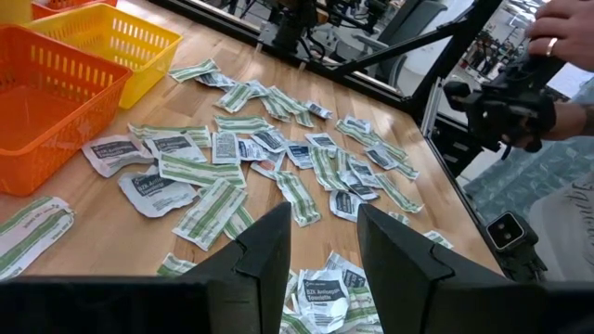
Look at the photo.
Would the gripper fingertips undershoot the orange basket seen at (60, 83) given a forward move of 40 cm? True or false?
false

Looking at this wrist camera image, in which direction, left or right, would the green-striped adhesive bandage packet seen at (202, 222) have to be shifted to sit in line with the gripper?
right

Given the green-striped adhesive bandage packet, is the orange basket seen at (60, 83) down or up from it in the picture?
up

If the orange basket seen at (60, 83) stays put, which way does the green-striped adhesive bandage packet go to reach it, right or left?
left

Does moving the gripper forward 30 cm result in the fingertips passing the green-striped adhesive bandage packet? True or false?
true

